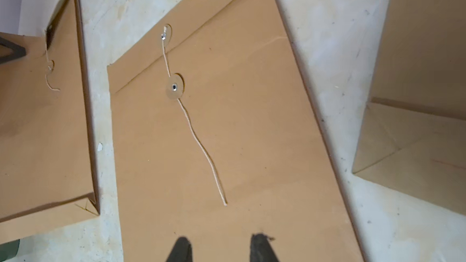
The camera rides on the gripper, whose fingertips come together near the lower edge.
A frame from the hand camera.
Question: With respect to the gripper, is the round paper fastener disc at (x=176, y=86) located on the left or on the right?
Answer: left

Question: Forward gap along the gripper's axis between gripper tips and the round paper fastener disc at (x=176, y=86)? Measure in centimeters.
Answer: 17.4

